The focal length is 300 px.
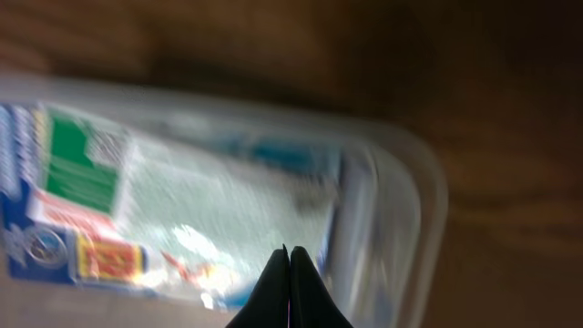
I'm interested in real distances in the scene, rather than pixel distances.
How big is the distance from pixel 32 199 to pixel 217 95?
138mm

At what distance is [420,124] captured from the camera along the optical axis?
0.544 feet

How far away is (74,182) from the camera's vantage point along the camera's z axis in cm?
18.2

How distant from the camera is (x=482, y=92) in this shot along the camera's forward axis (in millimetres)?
160

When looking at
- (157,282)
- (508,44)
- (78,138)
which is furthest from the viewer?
(157,282)

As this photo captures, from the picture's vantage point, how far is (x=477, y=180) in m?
0.172

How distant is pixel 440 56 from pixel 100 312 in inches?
10.70

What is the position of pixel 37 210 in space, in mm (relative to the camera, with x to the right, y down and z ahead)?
(-161, 31, 187)

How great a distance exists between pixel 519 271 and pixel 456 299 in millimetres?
42

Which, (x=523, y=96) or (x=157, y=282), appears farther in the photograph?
(x=157, y=282)

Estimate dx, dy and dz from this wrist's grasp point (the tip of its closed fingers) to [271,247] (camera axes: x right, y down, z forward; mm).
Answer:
(-11, 19, 92)

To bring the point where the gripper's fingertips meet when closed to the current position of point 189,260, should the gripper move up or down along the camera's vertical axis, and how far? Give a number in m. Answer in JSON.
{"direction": "down", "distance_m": 0.028}

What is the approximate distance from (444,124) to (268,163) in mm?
103

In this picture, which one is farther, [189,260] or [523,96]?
[189,260]

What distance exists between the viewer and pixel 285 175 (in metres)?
0.175

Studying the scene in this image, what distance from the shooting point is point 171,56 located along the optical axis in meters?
0.163

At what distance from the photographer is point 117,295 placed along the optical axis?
200 millimetres

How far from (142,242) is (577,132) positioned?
26.5 cm

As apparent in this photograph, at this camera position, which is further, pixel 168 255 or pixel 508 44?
pixel 168 255

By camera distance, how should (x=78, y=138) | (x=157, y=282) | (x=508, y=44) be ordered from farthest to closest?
(x=157, y=282), (x=78, y=138), (x=508, y=44)

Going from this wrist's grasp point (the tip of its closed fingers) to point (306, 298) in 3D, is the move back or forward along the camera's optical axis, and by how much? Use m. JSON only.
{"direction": "back", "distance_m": 0.032}

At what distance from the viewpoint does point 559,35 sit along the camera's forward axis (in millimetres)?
152

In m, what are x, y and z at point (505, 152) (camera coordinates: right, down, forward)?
(0.124, -0.006, 0.167)

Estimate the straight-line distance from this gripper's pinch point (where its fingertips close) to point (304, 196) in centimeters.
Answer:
8.5

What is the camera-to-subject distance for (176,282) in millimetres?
196

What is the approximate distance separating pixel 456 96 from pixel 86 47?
0.208m

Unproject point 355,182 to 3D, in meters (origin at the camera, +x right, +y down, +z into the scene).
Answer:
(0.040, 0.012, 0.175)
